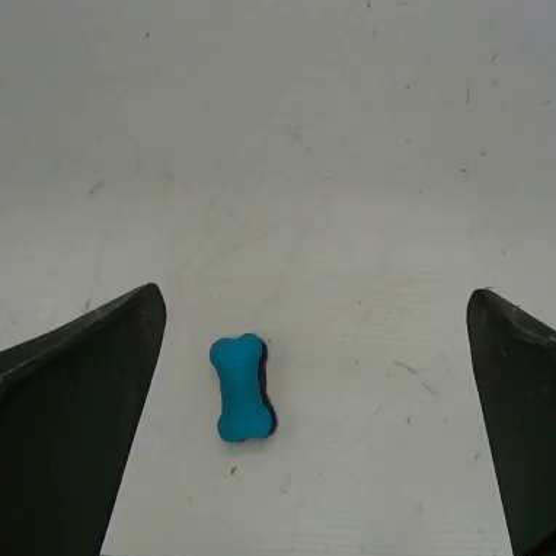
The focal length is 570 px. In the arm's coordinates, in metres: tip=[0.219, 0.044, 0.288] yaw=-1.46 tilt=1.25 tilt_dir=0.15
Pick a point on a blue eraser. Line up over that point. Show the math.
Blue eraser: at (239, 358)
Spot straight below the gripper: (373, 396)
Error right in the picture ~ -0.092 m
Error up in the picture ~ 0.023 m
Picture right, in the arm's axes = (cos(yaw), sin(yaw)) = (cos(-1.46), sin(-1.46)) = (0.111, -0.994)
Picture up, in the arm's axes = (-sin(yaw), cos(yaw)) = (0.994, 0.111)
Move = error right * picture right + error up * picture up = -0.092 * (0.111, -0.994) + 0.023 * (0.994, 0.111) = (0.013, 0.094) m
Target = tip + move = (0.219, 0.044) + (0.013, 0.094) = (0.232, 0.138) m
Length of the move = sqrt(0.013**2 + 0.094**2) = 0.095 m
Lined up before the move (within 0.02 m)? 0.095 >= 0.02, so no
